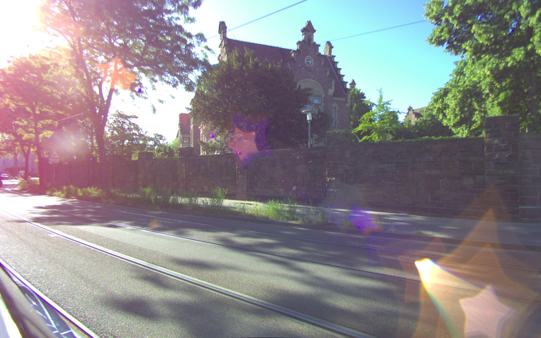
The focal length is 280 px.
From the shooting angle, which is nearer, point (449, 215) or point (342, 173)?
point (449, 215)

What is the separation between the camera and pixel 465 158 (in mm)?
8073

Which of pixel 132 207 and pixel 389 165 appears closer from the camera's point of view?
pixel 389 165

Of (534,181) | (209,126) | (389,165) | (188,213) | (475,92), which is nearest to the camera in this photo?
(534,181)

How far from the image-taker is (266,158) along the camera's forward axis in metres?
12.6

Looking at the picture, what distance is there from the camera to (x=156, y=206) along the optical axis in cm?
1178

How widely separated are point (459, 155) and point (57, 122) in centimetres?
4271

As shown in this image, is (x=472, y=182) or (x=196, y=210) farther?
(x=196, y=210)

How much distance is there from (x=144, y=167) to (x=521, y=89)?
2231 centimetres

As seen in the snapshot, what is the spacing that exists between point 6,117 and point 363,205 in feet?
136

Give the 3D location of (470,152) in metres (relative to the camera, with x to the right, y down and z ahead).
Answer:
(5.78, -0.43, 7.96)

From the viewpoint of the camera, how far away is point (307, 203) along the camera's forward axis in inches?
438

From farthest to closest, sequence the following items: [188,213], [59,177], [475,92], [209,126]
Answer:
[59,177] → [209,126] → [475,92] → [188,213]

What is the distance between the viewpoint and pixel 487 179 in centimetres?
775

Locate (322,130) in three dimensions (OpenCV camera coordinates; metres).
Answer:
(3.94, -2.56, 19.71)

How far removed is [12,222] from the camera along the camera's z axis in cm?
884

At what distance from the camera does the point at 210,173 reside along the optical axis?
1494 centimetres

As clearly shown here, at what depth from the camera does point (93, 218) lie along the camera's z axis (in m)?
9.94

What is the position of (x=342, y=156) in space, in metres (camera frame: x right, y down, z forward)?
(2.76, -0.40, 10.24)

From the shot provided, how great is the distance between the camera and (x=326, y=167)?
10.7 meters

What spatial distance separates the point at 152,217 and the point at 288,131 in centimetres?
1070

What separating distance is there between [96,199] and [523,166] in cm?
1791

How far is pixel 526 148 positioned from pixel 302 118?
11.8 meters
